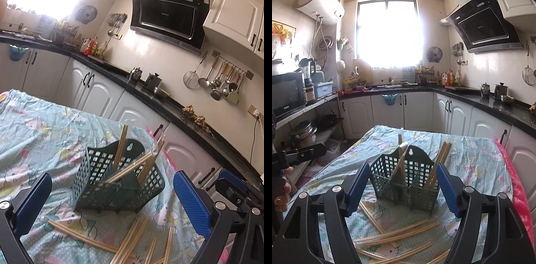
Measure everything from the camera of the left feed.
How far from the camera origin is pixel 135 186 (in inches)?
11.39

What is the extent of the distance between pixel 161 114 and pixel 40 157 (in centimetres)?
69.3

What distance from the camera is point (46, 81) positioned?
1297mm

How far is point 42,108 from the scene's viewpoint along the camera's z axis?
1.652 ft

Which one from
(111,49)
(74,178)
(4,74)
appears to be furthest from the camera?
(111,49)

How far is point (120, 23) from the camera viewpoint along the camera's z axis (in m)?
1.630

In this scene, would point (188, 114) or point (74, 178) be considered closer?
point (74, 178)

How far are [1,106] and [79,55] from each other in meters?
1.163

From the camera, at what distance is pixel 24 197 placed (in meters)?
0.065

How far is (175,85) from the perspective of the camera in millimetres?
1351

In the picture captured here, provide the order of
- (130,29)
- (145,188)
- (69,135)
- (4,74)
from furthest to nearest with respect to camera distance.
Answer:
1. (130,29)
2. (4,74)
3. (69,135)
4. (145,188)

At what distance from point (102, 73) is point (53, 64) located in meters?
0.618

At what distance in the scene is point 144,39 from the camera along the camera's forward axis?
4.888 feet

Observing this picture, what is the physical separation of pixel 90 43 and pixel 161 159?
1.656 m

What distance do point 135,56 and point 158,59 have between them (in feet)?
0.954

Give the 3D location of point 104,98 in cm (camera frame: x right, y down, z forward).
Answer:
(-20.8, -25.9, 111.7)

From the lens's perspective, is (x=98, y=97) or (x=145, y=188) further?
(x=98, y=97)

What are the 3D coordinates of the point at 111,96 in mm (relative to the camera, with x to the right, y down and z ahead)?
(-149, -261, 1077)

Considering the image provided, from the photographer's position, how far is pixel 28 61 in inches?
39.88

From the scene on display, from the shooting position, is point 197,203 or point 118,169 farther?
point 118,169

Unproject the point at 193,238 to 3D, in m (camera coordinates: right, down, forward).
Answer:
(0.204, 0.322, 0.345)

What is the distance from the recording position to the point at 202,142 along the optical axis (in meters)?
0.735

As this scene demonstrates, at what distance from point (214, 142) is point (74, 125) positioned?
32.46 inches
